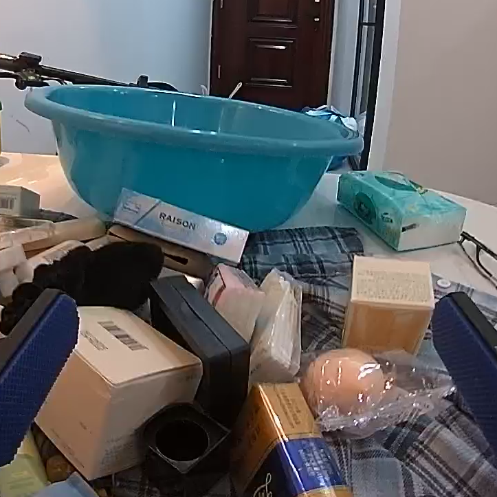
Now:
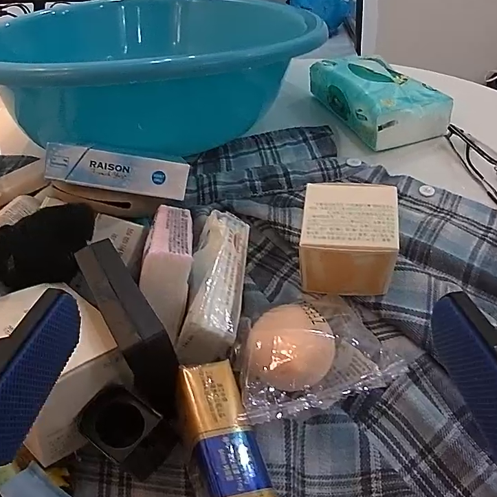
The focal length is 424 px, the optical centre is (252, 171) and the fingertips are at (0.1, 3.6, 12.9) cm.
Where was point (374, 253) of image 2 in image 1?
[414, 311]
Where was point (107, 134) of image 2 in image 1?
[166, 196]
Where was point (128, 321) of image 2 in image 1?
[214, 337]
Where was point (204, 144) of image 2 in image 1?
[248, 226]
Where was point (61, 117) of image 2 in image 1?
[121, 173]
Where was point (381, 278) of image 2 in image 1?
[415, 337]
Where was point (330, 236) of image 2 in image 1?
[376, 295]
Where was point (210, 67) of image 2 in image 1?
[263, 148]
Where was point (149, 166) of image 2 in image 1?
[212, 227]
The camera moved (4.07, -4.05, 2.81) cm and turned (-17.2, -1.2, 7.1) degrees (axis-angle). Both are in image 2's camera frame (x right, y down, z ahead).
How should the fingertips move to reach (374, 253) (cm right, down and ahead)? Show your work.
Match in image 1: (414, 311)
Lens distortion: too large to triangulate
Depth by eye ≈ 20.0 cm
Right of the camera ≈ 6.1 cm
Down from the camera ≈ 4.1 cm
From the fingertips = (right, down, depth) − fingertips = (6.1, 4.1, 20.0) − (0.1, 3.6, 12.9) = (6.0, 0.5, 7.1) cm
Is that point where the fingertips would close? no
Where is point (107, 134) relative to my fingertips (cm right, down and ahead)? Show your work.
Match in image 1: (166, 196)
Lens distortion: too large to triangulate
Depth by eye ≈ 28.0 cm
Right of the camera ≈ -10.0 cm
Down from the camera ≈ -2.5 cm
From the fingertips = (right, down, depth) − fingertips = (-10.0, -2.5, 28.0) − (0.1, 3.6, 12.9) = (-10.1, -6.1, 15.1) cm
Is that point where the fingertips would close? no
